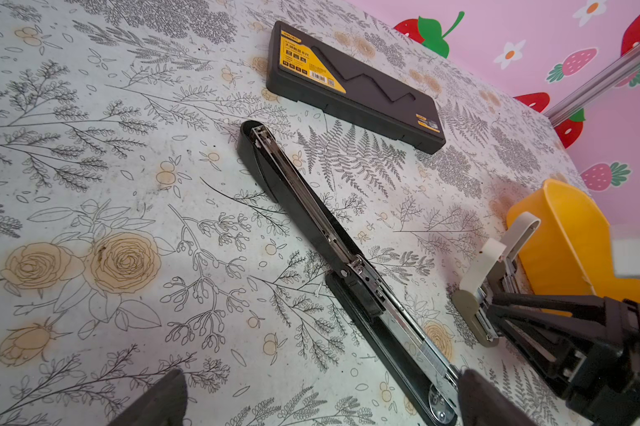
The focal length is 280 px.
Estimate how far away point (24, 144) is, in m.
0.180
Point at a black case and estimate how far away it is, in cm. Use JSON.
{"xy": [379, 103], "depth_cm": 34.8}
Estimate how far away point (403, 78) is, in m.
0.462
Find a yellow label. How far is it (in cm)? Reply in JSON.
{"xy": [296, 58], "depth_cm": 30.5}
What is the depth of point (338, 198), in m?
0.284
